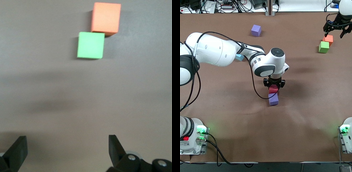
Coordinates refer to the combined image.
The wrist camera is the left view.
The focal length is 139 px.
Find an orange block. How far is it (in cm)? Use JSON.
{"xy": [106, 18], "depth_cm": 32.7}
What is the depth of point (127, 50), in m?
0.395
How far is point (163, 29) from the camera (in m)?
0.376
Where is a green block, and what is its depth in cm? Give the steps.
Pixel: (90, 45)
Opposite edges: (89, 58), (91, 32)
Size in pixels = √((91 - 89)² + (58 - 32)²) = 26 px
Actual size ≈ 6.3 cm
Depth = focal length × actual size / size in pixels = 139 × 6.3 / 26 = 33.7 cm
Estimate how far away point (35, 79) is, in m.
0.428
